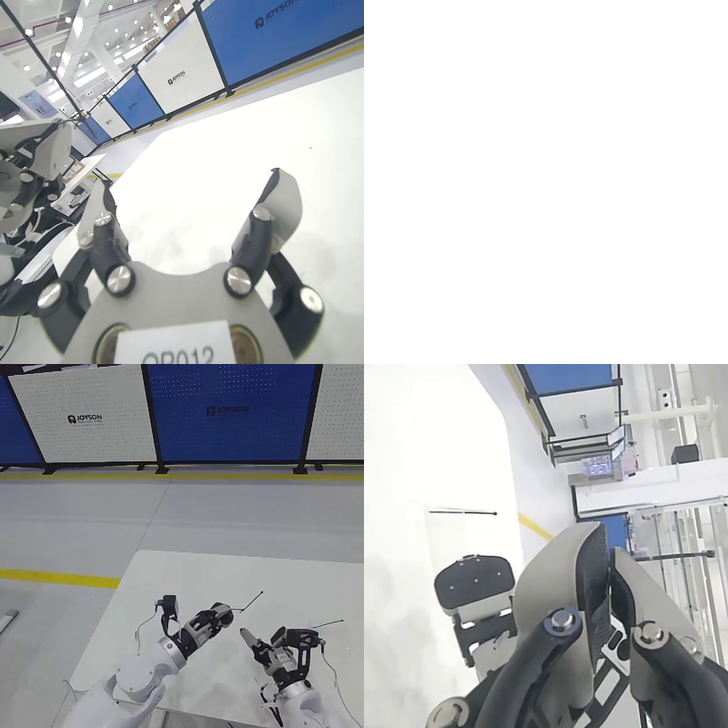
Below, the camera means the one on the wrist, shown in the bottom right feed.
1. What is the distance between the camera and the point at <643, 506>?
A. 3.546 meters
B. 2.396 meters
A
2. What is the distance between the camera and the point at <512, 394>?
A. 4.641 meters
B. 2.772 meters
B
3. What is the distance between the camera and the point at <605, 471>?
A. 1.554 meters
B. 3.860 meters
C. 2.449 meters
B
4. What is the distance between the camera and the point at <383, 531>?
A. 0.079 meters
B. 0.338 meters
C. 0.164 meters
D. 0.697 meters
B
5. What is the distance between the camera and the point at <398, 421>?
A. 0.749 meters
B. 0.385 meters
B
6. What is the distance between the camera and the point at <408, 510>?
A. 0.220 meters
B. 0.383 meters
B
